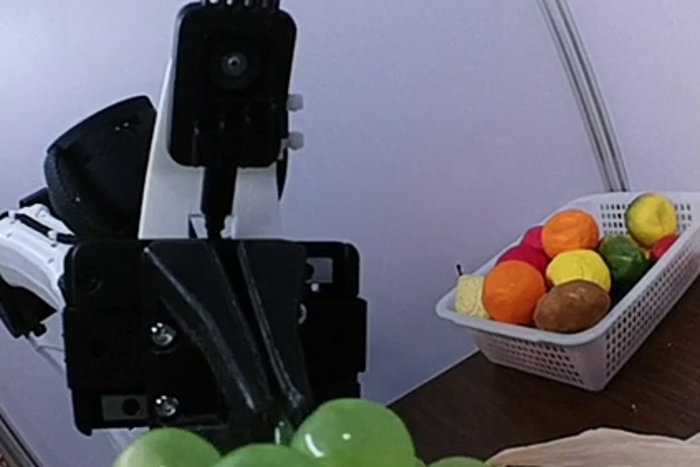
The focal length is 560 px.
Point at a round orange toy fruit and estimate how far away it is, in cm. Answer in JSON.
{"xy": [515, 287], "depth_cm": 61.4}
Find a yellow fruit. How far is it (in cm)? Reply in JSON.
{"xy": [578, 265], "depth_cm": 59.5}
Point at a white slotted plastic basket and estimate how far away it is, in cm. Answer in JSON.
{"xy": [584, 358], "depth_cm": 55.2}
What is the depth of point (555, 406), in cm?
59.9
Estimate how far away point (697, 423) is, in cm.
46.6
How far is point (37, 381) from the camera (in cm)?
65.8
